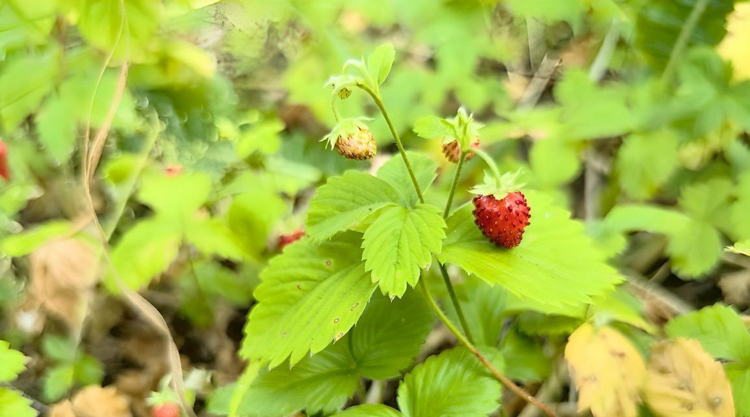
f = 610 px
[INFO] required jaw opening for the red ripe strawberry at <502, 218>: 1.2 centimeters
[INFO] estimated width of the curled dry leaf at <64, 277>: 2.6 centimeters
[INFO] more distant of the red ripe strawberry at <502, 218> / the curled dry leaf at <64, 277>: The curled dry leaf
